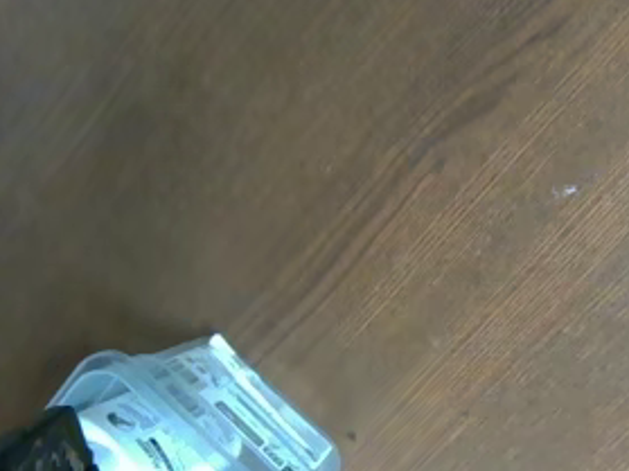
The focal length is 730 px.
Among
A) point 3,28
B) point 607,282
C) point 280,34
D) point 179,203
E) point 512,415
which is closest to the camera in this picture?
point 607,282

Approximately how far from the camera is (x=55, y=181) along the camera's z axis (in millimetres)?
479

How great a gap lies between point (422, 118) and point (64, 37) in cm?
23.0

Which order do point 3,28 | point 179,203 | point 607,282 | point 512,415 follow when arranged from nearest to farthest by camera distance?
point 607,282
point 512,415
point 179,203
point 3,28

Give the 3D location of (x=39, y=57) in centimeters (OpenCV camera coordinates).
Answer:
(-16.6, -11.1, 47.5)

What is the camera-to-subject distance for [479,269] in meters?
0.386

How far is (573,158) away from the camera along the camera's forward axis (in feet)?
1.186

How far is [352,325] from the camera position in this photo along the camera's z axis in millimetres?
416

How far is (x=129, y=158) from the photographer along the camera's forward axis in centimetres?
45.8

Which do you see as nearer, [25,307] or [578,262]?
[578,262]

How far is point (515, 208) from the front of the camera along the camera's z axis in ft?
1.232

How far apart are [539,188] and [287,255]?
0.484 feet

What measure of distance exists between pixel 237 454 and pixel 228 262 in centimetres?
12.2

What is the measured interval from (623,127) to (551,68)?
0.048m

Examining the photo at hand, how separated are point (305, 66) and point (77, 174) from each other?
0.161 meters

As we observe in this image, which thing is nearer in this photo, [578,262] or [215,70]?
[578,262]

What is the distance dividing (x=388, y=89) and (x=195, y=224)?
0.461 feet

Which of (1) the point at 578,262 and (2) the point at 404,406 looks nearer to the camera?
(1) the point at 578,262

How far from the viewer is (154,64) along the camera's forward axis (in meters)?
0.446

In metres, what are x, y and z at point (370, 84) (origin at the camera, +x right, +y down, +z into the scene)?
(0.031, -0.083, 0.398)

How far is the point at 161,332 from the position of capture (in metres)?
0.462

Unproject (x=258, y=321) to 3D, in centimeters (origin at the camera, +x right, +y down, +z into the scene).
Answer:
(-3.0, 4.9, 43.7)

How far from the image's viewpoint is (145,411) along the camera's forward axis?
35.4 cm
